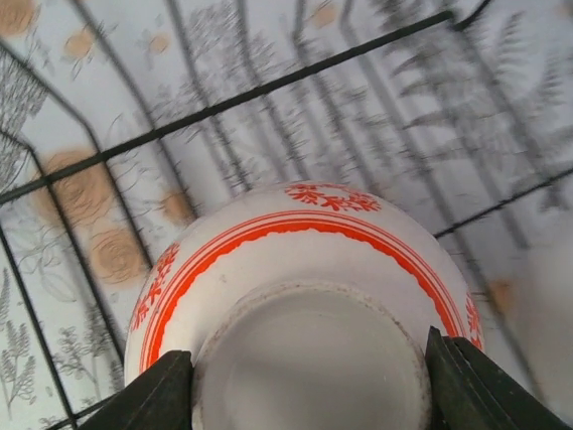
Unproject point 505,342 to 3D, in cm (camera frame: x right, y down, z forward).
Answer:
(11.1, 6.5, 21.4)

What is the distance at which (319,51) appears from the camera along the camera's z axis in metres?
0.24

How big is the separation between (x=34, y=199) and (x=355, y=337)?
19.3 centimetres

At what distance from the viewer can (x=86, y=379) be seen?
0.667 feet

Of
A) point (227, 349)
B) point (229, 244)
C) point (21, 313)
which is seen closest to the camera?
point (227, 349)

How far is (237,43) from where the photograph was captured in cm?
23.6

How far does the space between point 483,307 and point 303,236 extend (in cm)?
15.3

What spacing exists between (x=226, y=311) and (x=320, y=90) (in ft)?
0.55

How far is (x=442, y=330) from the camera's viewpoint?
0.10 m

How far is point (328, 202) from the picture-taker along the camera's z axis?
0.384ft

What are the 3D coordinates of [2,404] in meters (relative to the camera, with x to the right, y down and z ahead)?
(-0.131, 0.088, 0.200)

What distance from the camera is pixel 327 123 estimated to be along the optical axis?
0.757ft

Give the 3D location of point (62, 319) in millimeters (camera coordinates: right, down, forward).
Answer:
(-107, 50, 208)

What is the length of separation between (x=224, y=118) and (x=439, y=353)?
0.18 metres

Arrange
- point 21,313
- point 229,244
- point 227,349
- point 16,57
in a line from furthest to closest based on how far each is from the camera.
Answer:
point 16,57 > point 21,313 > point 229,244 > point 227,349

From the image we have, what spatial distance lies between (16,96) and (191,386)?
20.7 centimetres

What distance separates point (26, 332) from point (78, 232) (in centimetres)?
5.3

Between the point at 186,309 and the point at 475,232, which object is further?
the point at 475,232

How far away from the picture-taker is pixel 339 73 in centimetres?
23.6

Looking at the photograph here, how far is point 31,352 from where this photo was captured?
8.04 inches

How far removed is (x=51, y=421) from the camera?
0.20m

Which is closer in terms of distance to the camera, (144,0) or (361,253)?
(361,253)

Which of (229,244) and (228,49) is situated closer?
(229,244)
